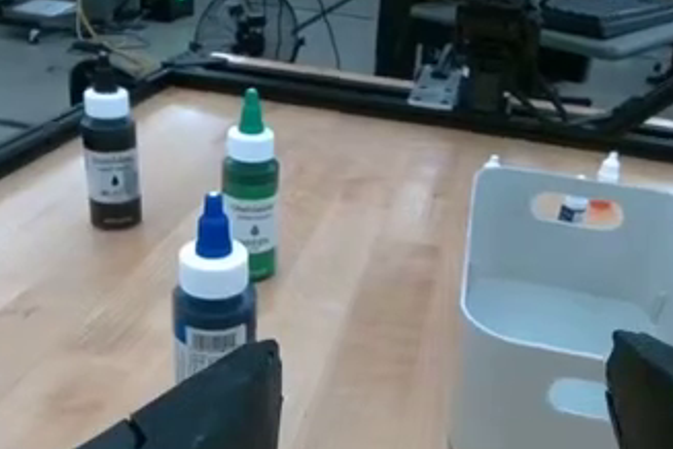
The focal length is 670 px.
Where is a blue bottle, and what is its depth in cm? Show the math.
Position in the image: (215, 303)
Opposite edges: (178, 287), (252, 287)
Span in the image = 252 - 178 = 74 px
Physical span: about 2.9 cm
Depth = focal length * physical span / span in the image = 670 * 2.9 / 74 = 26.3 cm
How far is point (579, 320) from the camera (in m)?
0.419
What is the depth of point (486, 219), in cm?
43.0
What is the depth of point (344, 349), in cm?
37.5
